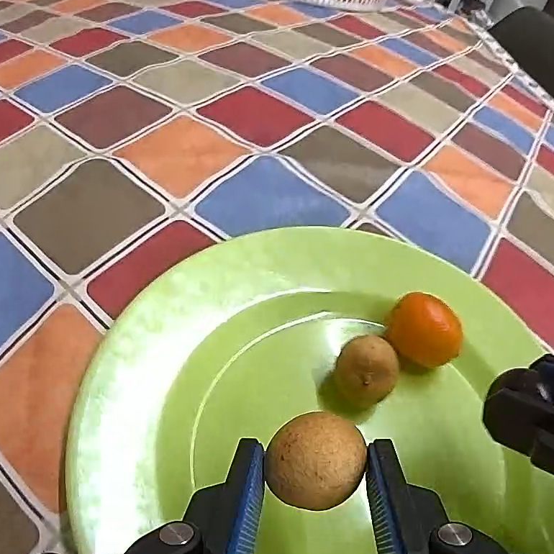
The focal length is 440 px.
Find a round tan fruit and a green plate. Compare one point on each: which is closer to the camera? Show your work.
Round tan fruit: at (313, 465), depth ~ 10.5 cm
Green plate: at (229, 345), depth ~ 17.8 cm
Compare the depths: 10.5 < 17.8
Closer: round tan fruit
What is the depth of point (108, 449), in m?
0.136
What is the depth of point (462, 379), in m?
0.201
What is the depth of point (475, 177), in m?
0.314
